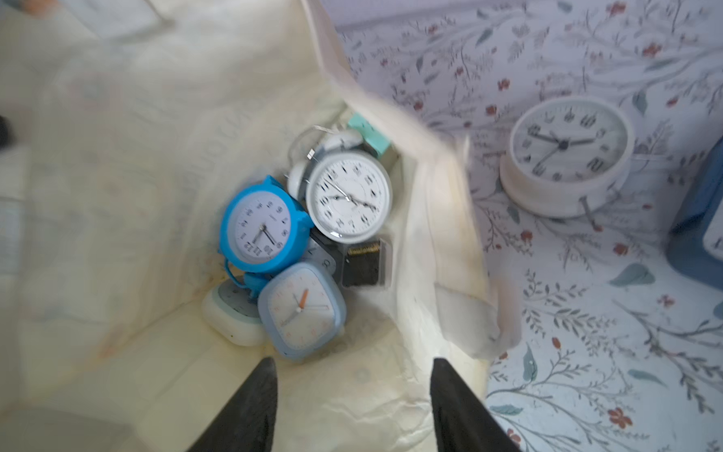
Guess how far the point at (631, 118) is from the lens. -> 0.303m.
How far into the scene is the point at (632, 216), counting from the camera? -> 0.278m.
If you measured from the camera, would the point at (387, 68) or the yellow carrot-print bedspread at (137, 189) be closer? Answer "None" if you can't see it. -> None
How long would a straight line from the point at (667, 448) to the white clock at (348, 198) be? Answer "None" if you can't see it. -> 0.314m.
